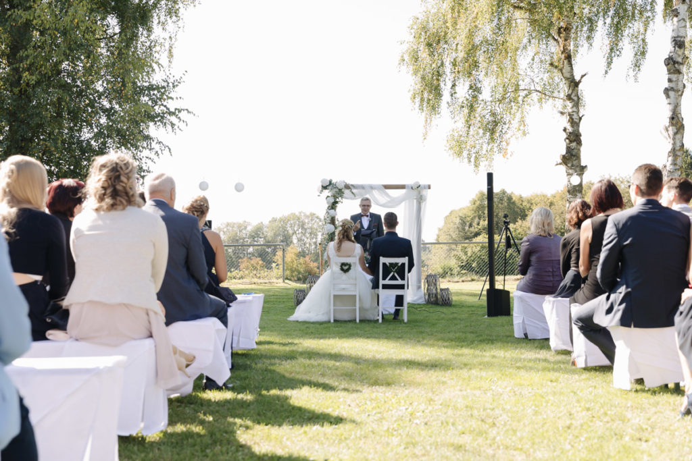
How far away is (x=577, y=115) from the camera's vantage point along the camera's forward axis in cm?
1253

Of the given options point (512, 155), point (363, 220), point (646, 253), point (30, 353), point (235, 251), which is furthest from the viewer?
point (235, 251)

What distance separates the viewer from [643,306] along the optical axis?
13.0ft

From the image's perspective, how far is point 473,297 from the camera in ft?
42.9

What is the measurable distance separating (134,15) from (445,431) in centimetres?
1308

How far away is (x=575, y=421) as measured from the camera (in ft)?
11.4

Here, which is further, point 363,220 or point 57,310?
point 363,220

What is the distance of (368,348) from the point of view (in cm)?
631

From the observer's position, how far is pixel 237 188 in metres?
13.3

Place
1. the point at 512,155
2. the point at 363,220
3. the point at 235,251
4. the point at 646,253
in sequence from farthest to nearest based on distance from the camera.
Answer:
the point at 235,251 > the point at 512,155 > the point at 363,220 > the point at 646,253

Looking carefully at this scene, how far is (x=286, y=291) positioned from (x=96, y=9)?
7.65 meters

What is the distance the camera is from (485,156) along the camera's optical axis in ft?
43.7

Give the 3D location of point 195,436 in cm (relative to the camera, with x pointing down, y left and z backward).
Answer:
(111, 81, -327)

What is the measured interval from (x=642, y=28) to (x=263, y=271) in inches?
441

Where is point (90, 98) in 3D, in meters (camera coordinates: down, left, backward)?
(-2.89, 5.62, -13.33)

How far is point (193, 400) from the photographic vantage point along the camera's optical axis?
13.3 feet

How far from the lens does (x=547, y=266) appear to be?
6.81 meters

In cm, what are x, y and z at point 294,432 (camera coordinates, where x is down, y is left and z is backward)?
(111, 28, -332)

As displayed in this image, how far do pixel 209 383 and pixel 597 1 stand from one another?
37.1 feet

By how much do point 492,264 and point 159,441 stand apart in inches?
290

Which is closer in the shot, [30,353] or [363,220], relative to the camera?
[30,353]

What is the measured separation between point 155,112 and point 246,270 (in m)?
5.24

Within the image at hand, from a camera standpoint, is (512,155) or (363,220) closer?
(363,220)
